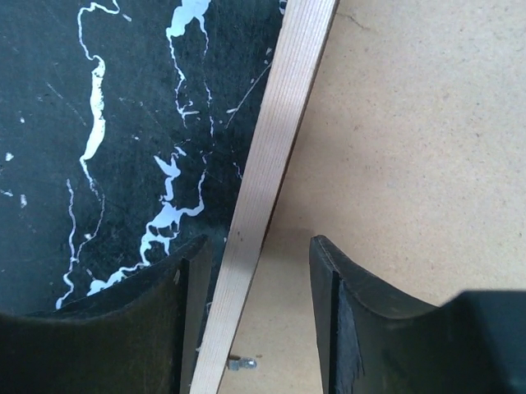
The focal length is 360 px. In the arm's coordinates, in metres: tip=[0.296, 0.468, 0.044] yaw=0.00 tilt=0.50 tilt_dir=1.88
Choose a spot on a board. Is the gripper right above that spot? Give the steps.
Board: pixel (265, 162)
Where the gripper would land: (259, 238)
Error right in the picture ≈ 0.002 m
Error up in the picture ≈ 0.034 m
Picture right, in the arm's axes = (cos(yaw), sin(yaw)) = (cos(0.00), sin(0.00)) = (1.000, 0.000)
Picture up, in the arm's axes = (-sin(yaw), cos(yaw)) = (0.000, 1.000)
Move = error right · picture right + error up · picture up = 0.002 · (1.000, 0.000) + 0.034 · (0.000, 1.000) = (0.002, 0.034) m
Goal = tip + move = (0.296, 0.468) + (0.002, 0.034) = (0.298, 0.502) m
Distance to move = √(0.002² + 0.034²) = 0.034 m
Lined up (within 0.02 m)? 0.034 ≥ 0.02, so no
